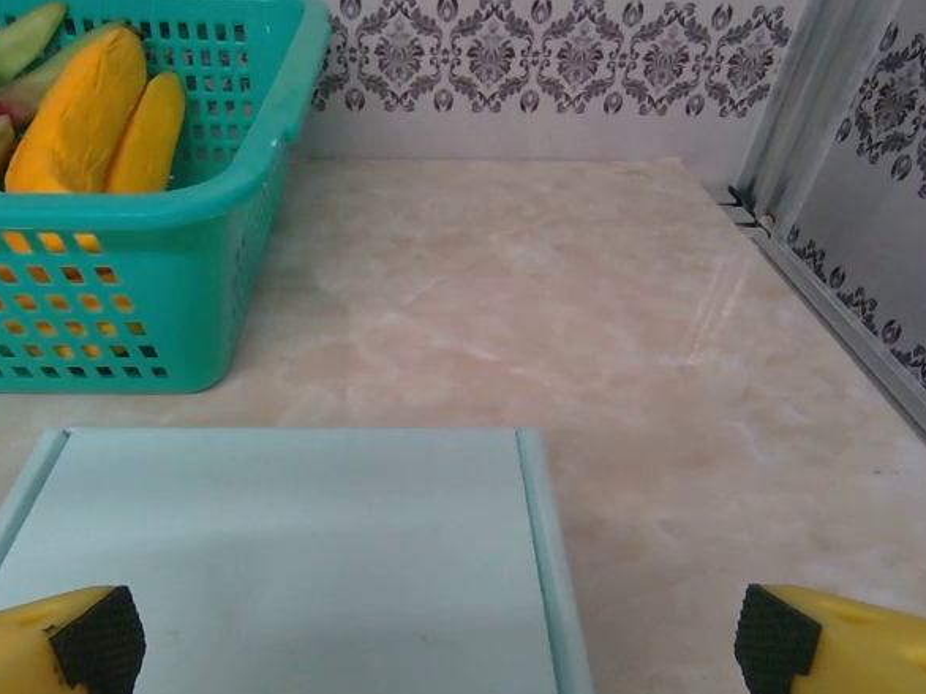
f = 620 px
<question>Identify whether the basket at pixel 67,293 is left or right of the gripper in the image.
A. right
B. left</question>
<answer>B</answer>
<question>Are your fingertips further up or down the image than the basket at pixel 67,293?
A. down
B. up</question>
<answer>A</answer>
